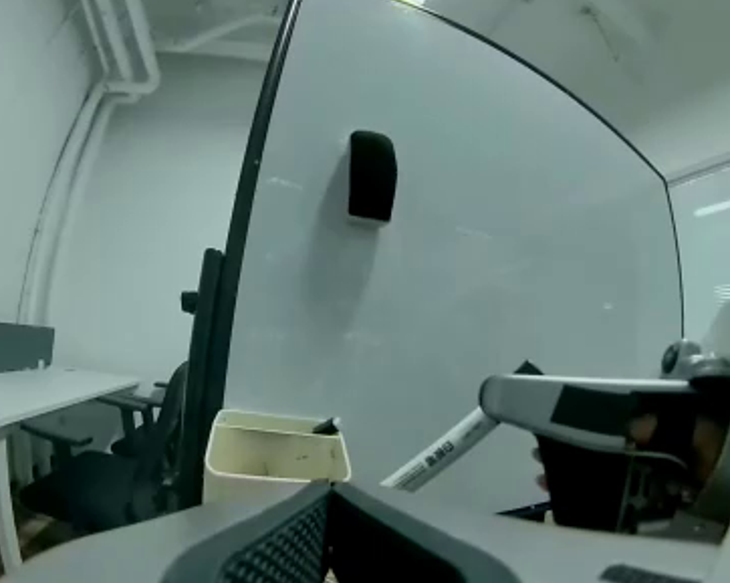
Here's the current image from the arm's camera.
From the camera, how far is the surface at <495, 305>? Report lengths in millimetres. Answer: 414
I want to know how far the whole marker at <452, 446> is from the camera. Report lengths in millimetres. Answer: 152
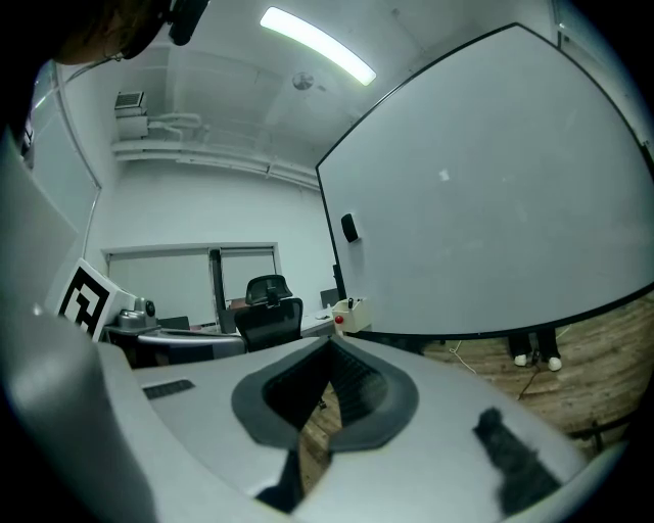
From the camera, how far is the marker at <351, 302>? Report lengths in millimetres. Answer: 504
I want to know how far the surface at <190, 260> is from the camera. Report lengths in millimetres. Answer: 1482
